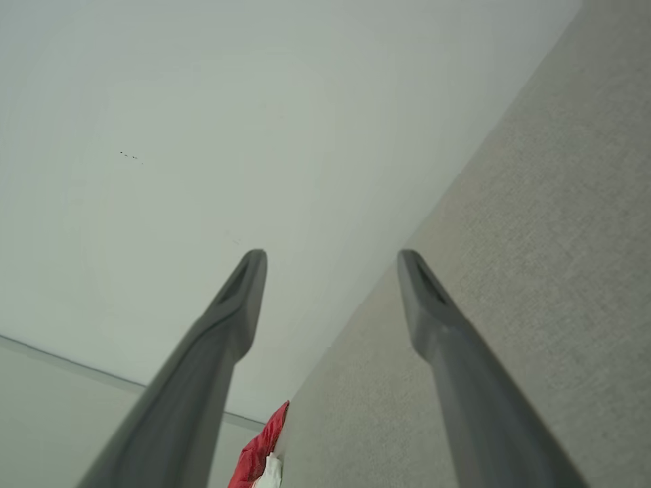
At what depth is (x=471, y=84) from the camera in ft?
1.722

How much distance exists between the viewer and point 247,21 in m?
0.511

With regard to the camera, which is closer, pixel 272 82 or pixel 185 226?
pixel 272 82

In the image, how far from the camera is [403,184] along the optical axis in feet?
2.066

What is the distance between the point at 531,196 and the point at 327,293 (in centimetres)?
59.1

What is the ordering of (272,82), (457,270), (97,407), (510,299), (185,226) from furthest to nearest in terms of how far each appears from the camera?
1. (97,407)
2. (185,226)
3. (272,82)
4. (457,270)
5. (510,299)

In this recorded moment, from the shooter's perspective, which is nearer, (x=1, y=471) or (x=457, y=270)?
(x=457, y=270)

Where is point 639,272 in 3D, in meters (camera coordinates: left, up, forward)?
(-0.159, -0.014, 0.160)

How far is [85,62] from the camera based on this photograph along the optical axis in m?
0.574

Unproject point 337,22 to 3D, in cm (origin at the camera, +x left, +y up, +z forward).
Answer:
(-1.8, 34.2, 49.8)

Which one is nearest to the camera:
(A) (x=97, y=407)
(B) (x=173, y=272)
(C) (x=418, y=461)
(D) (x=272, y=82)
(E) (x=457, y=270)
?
(C) (x=418, y=461)

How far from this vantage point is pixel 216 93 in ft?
1.895

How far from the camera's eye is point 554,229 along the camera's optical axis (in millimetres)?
219

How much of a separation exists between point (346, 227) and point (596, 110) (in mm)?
496

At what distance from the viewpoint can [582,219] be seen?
202 mm

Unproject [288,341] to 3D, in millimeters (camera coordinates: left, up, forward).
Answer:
(102, -267, 910)

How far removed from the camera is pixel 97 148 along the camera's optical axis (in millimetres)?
663

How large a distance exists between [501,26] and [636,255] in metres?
0.469

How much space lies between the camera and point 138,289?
2.860 feet

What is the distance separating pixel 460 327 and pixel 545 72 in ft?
1.159

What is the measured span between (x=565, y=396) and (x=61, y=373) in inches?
54.78

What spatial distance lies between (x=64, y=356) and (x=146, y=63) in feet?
3.427

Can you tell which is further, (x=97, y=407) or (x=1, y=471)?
(x=97, y=407)
